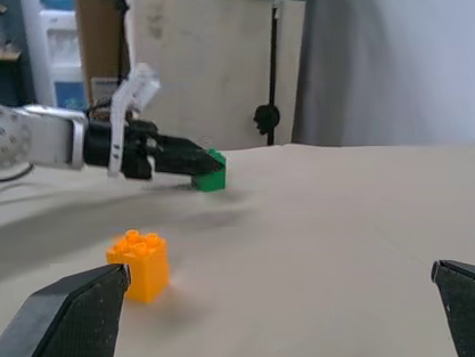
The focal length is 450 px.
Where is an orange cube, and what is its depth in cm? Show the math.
Position in the image: (144, 253)
Edges: (126, 231), (158, 293)
Span in pixels = sqrt((158 - 126)**2 + (293 - 231)**2) = 70 px
True span ~ 5.3 cm
Distance from the camera = focal length * true span / span in pixels = 450 * 5.3 / 70 = 34.1 cm
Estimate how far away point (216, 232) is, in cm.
44.1
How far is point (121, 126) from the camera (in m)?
0.46
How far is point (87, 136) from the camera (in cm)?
45.2
